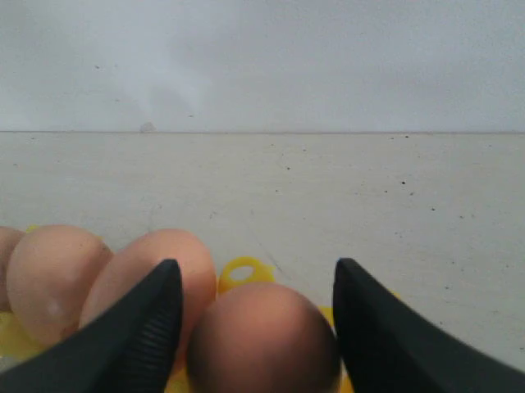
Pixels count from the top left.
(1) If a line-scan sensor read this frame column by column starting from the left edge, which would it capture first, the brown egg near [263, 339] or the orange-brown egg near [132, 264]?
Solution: the orange-brown egg
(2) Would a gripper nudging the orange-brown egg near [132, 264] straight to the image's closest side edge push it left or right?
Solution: left
